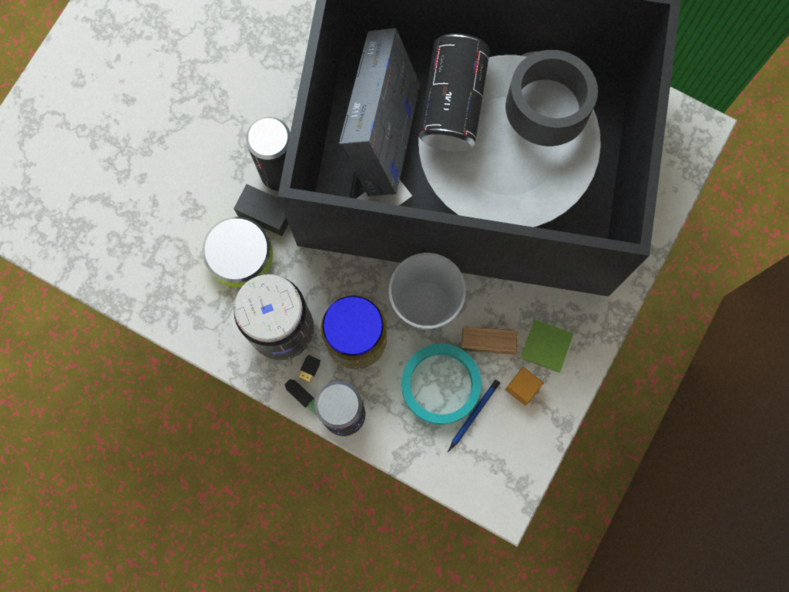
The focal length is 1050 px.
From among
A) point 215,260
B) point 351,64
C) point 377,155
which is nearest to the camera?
point 377,155

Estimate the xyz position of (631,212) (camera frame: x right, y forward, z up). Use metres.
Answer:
(0.270, 1.199, 0.095)

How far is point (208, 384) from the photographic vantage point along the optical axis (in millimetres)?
2017

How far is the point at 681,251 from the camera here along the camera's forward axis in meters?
2.065

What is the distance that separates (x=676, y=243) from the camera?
6.785ft

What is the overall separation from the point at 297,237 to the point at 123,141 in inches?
10.86

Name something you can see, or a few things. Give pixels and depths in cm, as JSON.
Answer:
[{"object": "plate", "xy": [513, 162], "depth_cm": 125.9}, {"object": "box", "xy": [381, 112], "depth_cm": 123.3}]

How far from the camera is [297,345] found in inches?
49.25

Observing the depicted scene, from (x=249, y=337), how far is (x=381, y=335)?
0.151 metres

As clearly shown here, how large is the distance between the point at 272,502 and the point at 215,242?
2.647 ft

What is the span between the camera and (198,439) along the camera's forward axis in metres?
1.996

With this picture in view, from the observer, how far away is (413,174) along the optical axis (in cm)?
135.6

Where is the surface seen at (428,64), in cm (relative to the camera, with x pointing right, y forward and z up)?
(4.4, 138.6, 30.5)

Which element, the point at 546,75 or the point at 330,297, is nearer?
the point at 546,75

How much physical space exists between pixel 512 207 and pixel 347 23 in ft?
1.097

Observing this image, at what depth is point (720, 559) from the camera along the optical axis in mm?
1236

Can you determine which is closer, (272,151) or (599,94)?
(272,151)

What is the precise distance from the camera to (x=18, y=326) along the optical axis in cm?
204.1
